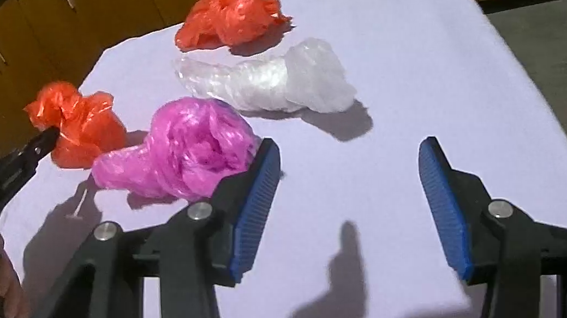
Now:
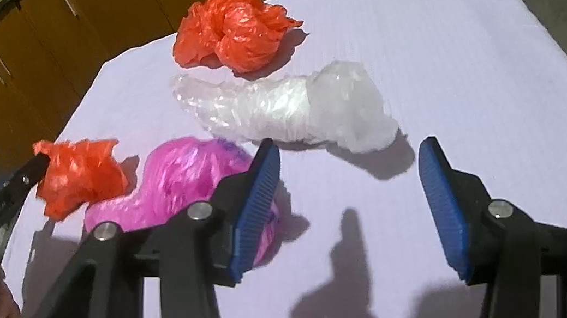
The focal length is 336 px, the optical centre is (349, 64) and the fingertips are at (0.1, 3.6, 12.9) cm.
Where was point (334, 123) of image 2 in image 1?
[304, 86]
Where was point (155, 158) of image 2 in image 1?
[162, 112]
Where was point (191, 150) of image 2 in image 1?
[192, 105]
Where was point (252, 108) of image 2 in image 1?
[242, 82]
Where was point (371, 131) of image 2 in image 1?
[333, 93]
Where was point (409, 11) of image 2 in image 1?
[382, 10]
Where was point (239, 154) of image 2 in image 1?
[232, 111]
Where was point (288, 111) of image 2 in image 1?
[272, 83]
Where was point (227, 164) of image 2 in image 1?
[222, 116]
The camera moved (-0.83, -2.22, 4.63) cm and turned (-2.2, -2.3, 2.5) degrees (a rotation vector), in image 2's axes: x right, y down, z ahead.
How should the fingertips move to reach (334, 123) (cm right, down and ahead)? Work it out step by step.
Match in image 1: (304, 86)
Lens distortion: small
With the camera's turn undone = (304, 86) rotated by (2.2, 2.3, -2.5) degrees = (318, 75)
Disparity in y = 75 - 123 = -48 px
Pixels from centre = 75 - 64 = 11 px
Depth = (focal length * move down - pixels from centre * move ahead) / disparity = (336 * (-2.22) - 11 * 4.63) / (-48) = (-745.92 - 50.93) / (-48) = -796.85 / (-48) = 16.6 cm
Right of the camera = (x - centre x) * depth / focal length = (334 - 349) * 16.6 / 336 = -0.7 cm
Down from the camera = (y - centre y) * depth / focal length = (123 - 64) * 16.6 / 336 = 2.9 cm
Offset = (right, down, depth) - fingertips = (-0.7, 2.9, 16.6) - (0.1, 3.6, 12.9) = (-0.8, -0.7, 3.7) cm
Between the fingers? no
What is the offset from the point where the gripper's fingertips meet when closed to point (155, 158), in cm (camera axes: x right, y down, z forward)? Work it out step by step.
Match in image 1: (162, 112)
Lens distortion: too large to triangulate
Estimated depth ≈ 16.1 cm
Right of the camera ≈ -10.9 cm
Down from the camera ≈ 5.3 cm
Offset = (right, down, depth) - fingertips = (-10.9, 5.3, 16.1) - (0.1, 3.6, 12.9) = (-11.0, 1.7, 3.2) cm
Between the fingers? no
